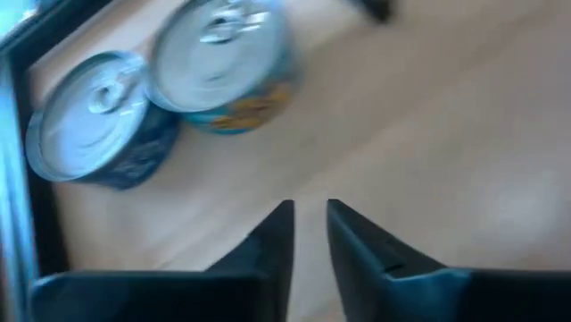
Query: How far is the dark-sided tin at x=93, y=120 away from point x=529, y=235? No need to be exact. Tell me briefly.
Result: Somewhere around 227 mm.
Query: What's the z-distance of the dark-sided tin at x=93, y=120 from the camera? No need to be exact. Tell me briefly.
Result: Its depth is about 169 mm.
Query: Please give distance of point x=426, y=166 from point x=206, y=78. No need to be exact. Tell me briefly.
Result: It comes to 121 mm.
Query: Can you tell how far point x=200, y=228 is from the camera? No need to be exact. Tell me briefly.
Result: I'd estimate 164 mm.
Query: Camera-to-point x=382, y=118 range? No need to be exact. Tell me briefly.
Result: Its depth is about 154 mm.
